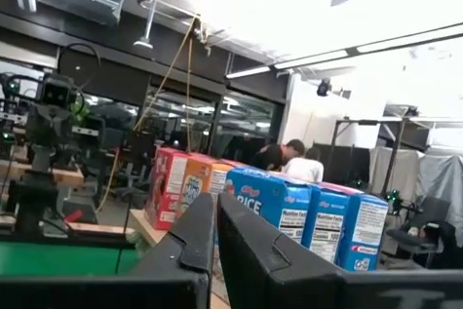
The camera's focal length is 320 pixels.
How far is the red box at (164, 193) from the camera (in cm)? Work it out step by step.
Real size ≈ 12.5 cm
Opposite edges: (157, 229), (173, 149)
Size in the image = √((173 − 157)² + (229 − 149)²) = 82 px
Distance from the camera = focal length × real size ÷ size in the image = 320 × 12.5 ÷ 82 = 48.8 cm
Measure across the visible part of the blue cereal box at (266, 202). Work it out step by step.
Real size ≈ 7.7 cm
Opposite edges: (228, 192), (306, 213)
Size in the image = √((306 − 228)² + (213 − 192)²) = 81 px
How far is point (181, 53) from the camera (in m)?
4.273
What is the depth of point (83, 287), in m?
0.034
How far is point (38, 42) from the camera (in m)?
3.600
